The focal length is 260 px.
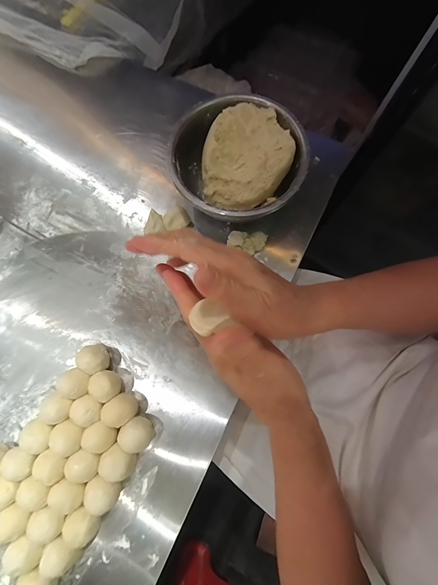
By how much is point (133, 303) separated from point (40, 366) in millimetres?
169

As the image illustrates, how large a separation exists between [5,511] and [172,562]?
0.897m

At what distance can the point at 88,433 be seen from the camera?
0.350 metres

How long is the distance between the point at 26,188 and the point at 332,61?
1050 millimetres

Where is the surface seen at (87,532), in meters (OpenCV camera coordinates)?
(-0.165, 0.300, 0.329)

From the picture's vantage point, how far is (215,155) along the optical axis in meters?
0.396

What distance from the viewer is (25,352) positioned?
1.353ft

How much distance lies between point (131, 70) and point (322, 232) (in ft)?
2.055

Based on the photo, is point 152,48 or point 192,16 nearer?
point 152,48

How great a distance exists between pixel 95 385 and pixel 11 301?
219 millimetres

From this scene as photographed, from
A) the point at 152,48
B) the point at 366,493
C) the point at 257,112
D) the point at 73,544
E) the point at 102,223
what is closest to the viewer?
the point at 366,493

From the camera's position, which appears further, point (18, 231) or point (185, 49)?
point (185, 49)

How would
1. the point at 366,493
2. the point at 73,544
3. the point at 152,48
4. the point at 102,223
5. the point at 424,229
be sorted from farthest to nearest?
1. the point at 424,229
2. the point at 152,48
3. the point at 102,223
4. the point at 73,544
5. the point at 366,493

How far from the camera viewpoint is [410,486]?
8.25 inches

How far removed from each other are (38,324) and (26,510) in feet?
0.809

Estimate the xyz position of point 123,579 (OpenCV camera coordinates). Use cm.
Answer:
(-12.6, 37.9, 34.8)

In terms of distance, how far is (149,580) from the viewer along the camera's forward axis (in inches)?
13.54

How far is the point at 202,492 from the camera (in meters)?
1.140

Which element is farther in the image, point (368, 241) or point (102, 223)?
point (368, 241)

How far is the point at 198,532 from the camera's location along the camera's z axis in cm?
101.9

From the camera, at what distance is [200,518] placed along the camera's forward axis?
1062 millimetres

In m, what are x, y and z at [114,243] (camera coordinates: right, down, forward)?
(-0.178, -0.083, 0.446)

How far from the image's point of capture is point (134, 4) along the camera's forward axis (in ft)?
1.905
